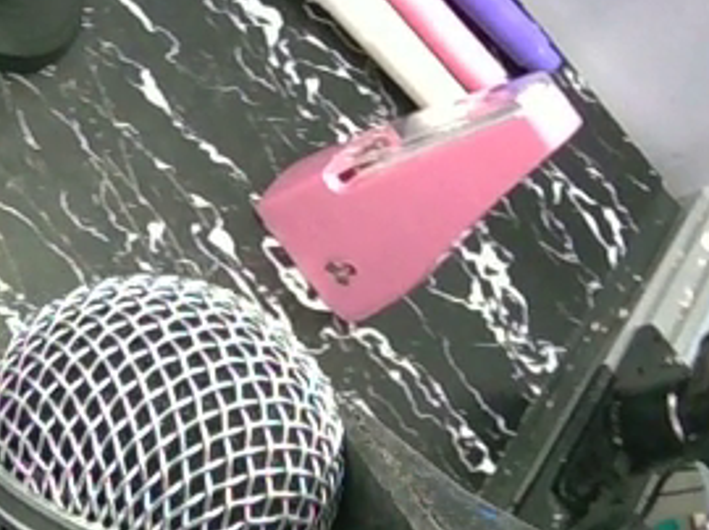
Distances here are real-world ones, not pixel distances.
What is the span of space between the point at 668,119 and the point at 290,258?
0.463m

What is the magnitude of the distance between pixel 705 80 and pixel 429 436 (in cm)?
44.4

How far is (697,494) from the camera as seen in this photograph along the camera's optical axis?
0.886 metres

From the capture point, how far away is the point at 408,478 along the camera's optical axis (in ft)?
0.372

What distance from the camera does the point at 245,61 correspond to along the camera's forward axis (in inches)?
29.01

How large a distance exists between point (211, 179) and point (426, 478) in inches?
23.01

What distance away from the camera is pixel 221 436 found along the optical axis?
118 mm

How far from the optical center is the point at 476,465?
0.749 metres

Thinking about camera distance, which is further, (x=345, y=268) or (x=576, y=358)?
(x=576, y=358)

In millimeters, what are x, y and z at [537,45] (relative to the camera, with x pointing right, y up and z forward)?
(148, 183, 908)

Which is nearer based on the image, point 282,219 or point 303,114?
point 282,219

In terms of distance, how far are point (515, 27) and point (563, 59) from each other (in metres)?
0.108

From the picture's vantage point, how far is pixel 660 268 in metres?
0.957

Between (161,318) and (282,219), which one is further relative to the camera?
(282,219)

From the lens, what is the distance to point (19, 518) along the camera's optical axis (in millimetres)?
112

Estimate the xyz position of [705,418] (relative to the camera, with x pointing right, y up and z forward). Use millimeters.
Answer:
(238, -107, 760)

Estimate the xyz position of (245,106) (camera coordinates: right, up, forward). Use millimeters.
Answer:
(-77, 111, 724)

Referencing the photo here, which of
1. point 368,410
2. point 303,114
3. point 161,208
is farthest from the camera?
point 303,114

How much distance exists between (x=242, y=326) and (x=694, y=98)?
36.23 inches

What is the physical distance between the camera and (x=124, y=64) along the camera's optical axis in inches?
26.43

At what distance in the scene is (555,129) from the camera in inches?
23.01

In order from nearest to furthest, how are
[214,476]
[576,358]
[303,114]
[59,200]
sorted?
[214,476]
[59,200]
[303,114]
[576,358]

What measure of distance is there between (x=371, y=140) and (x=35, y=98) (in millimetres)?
220
